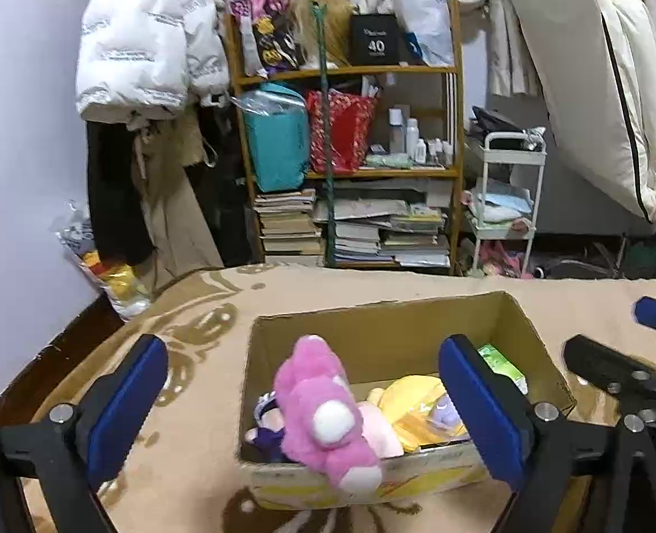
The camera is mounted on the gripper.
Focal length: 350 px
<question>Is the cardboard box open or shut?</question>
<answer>Open</answer>
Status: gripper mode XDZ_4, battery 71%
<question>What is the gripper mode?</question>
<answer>XDZ_4</answer>
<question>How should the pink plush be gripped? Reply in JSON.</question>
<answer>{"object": "pink plush", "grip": "gentle squeeze around the body", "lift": "straight up, slowly"}</answer>
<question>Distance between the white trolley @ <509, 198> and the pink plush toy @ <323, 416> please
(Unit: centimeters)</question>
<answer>103.4</answer>
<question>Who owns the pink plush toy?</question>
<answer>Can't tell from the photo</answer>
